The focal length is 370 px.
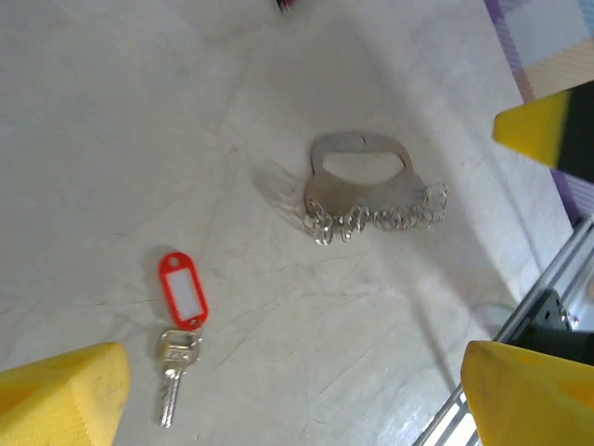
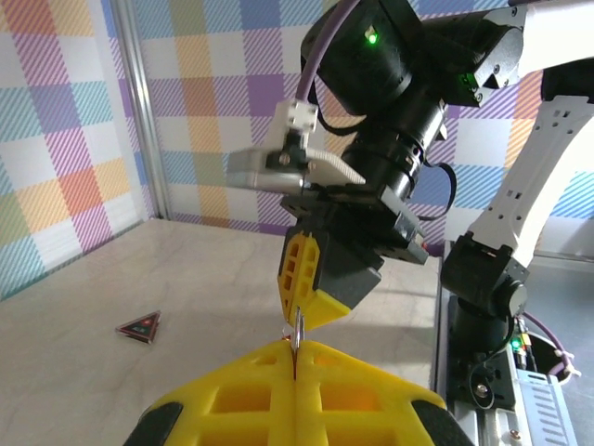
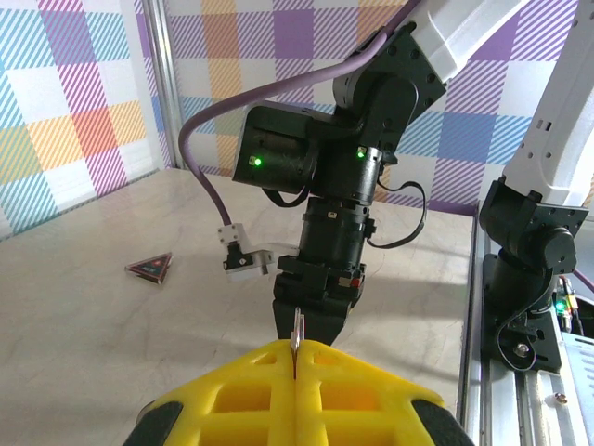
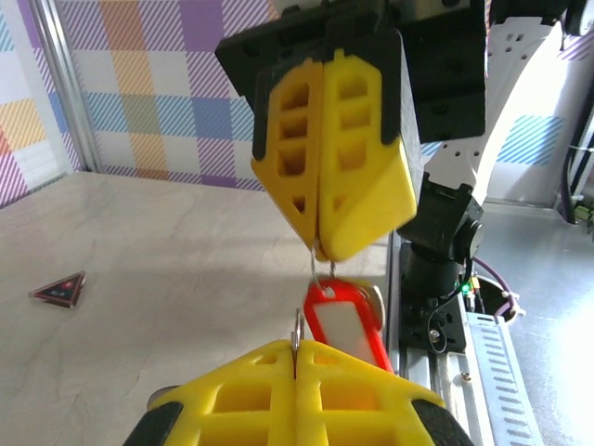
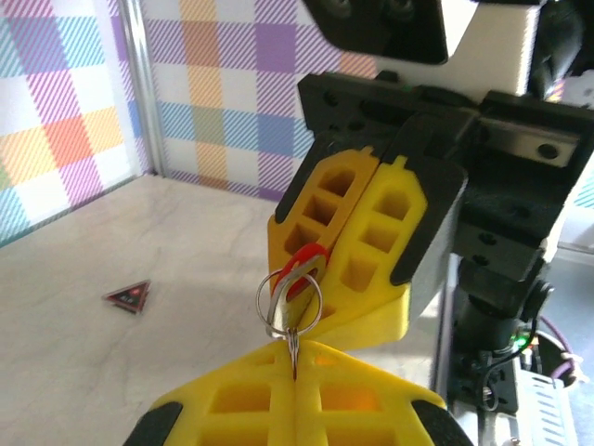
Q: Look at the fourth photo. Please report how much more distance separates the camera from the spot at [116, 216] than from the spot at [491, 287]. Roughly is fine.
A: 169 mm farther.
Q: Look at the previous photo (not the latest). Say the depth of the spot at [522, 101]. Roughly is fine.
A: The depth is 377 mm.
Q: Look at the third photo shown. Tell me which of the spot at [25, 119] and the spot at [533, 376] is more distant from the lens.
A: Farther: the spot at [25, 119]
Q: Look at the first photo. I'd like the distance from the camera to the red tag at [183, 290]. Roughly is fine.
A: I'd estimate 222 mm.
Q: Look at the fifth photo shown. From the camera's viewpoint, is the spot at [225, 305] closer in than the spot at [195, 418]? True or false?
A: false
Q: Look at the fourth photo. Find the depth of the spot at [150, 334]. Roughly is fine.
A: About 414 mm from the camera.
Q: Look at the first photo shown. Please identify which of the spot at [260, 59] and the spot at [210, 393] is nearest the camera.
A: It looks like the spot at [210, 393] is nearer.
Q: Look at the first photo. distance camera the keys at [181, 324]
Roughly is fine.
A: It's roughly 218 mm from the lens.
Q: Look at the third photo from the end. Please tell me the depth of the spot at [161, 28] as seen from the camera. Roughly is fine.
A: Depth: 829 mm.
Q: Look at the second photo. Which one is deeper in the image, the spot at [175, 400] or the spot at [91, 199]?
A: The spot at [91, 199] is more distant.
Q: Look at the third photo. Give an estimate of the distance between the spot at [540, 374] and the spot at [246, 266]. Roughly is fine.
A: Estimated: 303 mm.
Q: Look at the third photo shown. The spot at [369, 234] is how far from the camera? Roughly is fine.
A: Looks like 315 mm.
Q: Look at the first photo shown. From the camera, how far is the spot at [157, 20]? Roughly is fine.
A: 243 mm, roughly.
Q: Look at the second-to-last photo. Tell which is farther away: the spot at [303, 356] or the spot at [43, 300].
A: the spot at [43, 300]
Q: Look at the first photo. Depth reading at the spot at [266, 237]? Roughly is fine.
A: About 262 mm.
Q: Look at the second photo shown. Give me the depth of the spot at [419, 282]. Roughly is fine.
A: Depth: 631 mm.
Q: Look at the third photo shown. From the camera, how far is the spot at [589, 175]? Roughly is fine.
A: Close to 328 mm.
